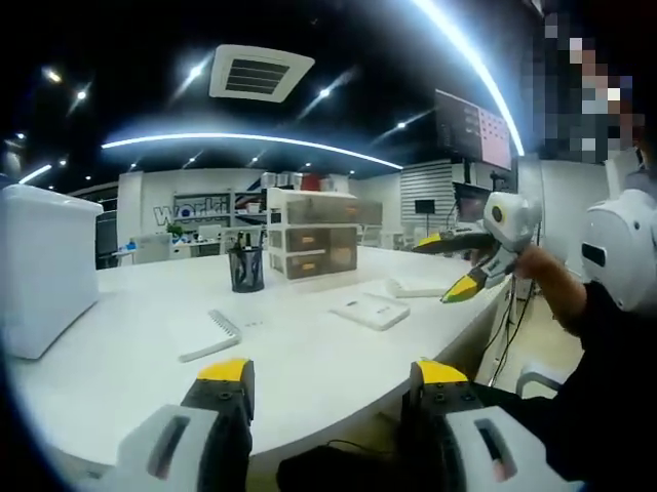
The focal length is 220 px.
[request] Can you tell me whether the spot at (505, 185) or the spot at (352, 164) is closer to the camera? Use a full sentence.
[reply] The spot at (505, 185) and the spot at (352, 164) differ in depth, and the closer of them is the spot at (505, 185).
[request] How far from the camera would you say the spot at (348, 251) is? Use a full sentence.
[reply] Judging by eye, the spot at (348, 251) is 0.631 meters from the camera.
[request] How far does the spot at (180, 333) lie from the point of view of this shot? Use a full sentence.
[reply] The estimated depth of the spot at (180, 333) from the camera is 0.237 meters.
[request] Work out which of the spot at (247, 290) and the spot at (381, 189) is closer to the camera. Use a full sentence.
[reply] Weighing the spot at (247, 290) against the spot at (381, 189) for camera distance, the nearer is the spot at (247, 290).
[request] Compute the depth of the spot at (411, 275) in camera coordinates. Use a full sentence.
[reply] Relative to the camera, the spot at (411, 275) sits at a depth of 0.603 meters.
